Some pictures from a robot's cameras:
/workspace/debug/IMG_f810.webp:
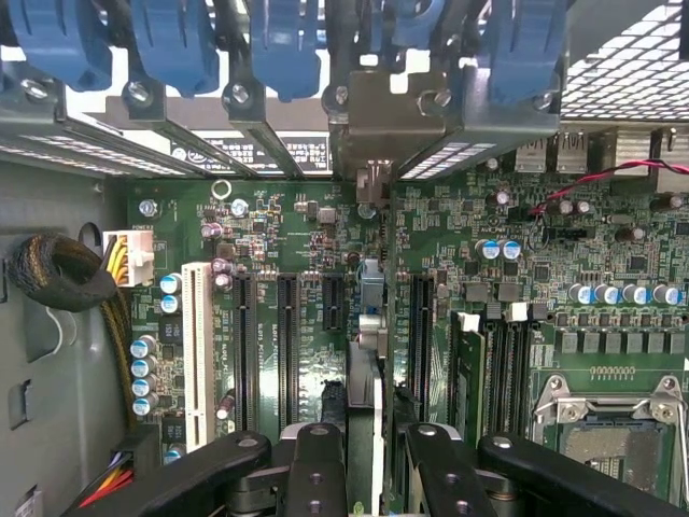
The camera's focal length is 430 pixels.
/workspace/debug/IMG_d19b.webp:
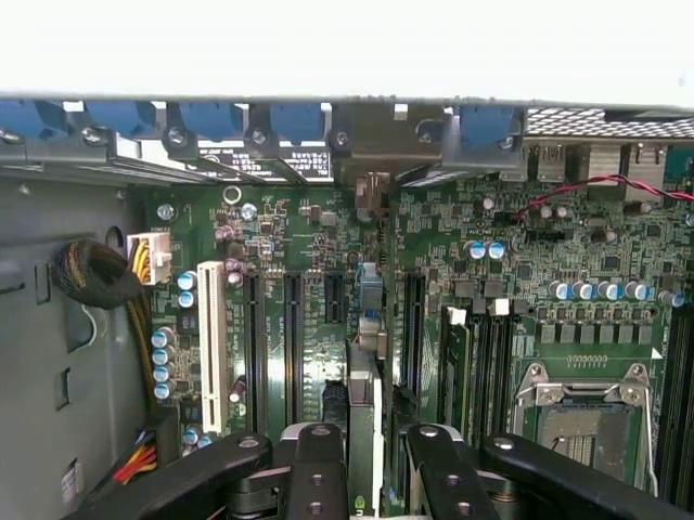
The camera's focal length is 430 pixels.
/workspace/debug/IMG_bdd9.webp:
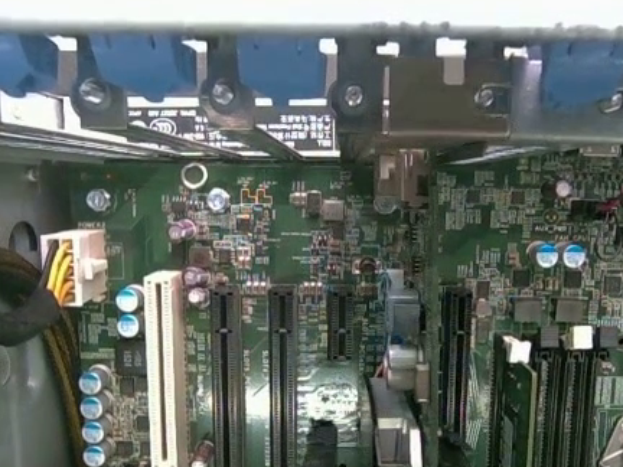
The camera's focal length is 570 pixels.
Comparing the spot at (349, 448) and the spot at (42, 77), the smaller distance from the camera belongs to the spot at (42, 77).
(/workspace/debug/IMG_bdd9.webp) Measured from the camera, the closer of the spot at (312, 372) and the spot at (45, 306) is the spot at (45, 306).
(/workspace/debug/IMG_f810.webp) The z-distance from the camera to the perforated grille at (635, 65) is 10.5 cm.
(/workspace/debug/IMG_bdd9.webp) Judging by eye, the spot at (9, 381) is 18.2 cm from the camera.
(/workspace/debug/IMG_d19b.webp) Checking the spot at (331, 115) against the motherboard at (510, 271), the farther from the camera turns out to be the motherboard at (510, 271).
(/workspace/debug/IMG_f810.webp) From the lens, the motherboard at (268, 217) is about 19.6 cm away.
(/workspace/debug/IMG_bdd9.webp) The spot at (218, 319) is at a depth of 20.5 cm.
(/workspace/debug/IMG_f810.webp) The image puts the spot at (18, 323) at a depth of 14.0 cm.
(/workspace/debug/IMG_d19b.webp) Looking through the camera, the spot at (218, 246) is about 21.7 cm away.
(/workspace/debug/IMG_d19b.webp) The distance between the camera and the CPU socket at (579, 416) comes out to 23.0 cm.
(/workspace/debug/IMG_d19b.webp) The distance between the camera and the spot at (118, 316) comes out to 20.4 cm.
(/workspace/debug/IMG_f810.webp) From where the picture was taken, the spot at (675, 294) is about 19.5 cm away.
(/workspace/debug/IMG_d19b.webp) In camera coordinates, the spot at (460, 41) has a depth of 6.3 cm.
